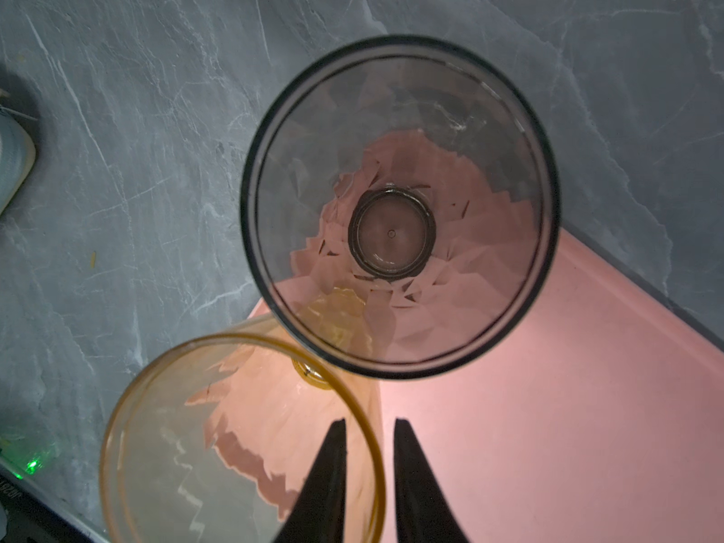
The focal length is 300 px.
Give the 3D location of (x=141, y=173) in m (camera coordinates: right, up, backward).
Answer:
(-0.167, 0.069, -0.228)

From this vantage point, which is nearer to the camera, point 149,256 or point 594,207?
point 594,207

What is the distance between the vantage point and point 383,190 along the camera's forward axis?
0.704ft

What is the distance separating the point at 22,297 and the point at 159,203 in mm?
135

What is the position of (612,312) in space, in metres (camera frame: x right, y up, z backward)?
(0.174, -0.026, -0.212)

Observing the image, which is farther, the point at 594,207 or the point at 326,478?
the point at 594,207

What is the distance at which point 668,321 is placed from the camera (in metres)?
0.21

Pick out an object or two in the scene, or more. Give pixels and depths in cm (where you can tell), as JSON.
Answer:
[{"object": "amber glass", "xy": [157, 469]}, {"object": "grey glass", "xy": [397, 207]}, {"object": "tray", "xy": [571, 423], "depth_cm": 21.9}]

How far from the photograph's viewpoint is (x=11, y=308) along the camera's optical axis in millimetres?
242

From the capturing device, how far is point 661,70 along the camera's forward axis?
202mm

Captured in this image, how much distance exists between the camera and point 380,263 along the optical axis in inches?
8.60

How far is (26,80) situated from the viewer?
0.750 ft

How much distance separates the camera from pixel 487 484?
226 millimetres

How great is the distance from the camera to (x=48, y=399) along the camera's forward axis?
9.69 inches

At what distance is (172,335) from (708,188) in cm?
39.6

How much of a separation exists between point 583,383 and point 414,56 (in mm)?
236

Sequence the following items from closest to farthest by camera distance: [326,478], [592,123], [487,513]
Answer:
[326,478]
[592,123]
[487,513]

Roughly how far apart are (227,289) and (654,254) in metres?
0.30
